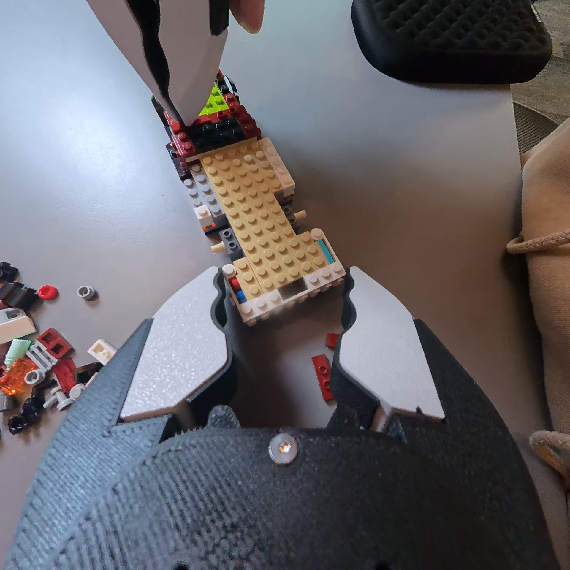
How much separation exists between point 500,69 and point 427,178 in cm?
14.0

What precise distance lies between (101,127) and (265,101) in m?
0.12

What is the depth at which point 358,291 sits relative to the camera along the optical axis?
0.346ft

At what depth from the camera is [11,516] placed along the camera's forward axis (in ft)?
0.36

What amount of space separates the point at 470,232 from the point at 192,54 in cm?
20.3

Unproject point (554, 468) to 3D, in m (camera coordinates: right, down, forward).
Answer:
(0.152, 0.103, 0.135)

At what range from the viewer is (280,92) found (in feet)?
0.65

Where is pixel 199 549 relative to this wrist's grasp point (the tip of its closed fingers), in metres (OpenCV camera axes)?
(-0.013, 0.051, -0.107)

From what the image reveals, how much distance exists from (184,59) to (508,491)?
0.18m

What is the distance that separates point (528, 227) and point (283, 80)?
219 millimetres

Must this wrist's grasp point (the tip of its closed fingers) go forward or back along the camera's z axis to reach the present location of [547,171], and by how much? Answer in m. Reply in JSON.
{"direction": "forward", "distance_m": 0.022}

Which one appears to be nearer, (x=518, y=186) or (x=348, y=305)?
(x=348, y=305)

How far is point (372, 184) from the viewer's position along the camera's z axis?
0.18 m

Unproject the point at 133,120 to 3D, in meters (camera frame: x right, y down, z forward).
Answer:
(-0.112, -0.122, 0.177)

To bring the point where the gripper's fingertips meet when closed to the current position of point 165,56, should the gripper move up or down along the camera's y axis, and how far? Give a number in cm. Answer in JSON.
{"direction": "up", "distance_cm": 10.6}

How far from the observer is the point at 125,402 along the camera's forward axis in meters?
0.06

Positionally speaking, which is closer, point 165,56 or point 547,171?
point 165,56

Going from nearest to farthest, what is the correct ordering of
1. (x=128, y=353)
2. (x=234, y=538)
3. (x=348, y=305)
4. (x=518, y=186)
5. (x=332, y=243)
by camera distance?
1. (x=234, y=538)
2. (x=128, y=353)
3. (x=348, y=305)
4. (x=332, y=243)
5. (x=518, y=186)

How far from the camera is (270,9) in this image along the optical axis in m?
0.23

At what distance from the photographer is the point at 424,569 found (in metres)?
0.04

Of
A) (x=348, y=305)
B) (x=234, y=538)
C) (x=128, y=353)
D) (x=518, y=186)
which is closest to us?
(x=234, y=538)

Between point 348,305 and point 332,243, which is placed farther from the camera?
point 332,243

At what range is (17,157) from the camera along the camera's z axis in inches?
6.30

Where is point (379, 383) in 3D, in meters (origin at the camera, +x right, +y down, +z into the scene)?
(0.027, 0.028, 0.067)

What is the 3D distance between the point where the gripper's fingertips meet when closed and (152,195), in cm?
10.5

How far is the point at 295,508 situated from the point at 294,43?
1.019 feet

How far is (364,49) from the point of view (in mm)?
217
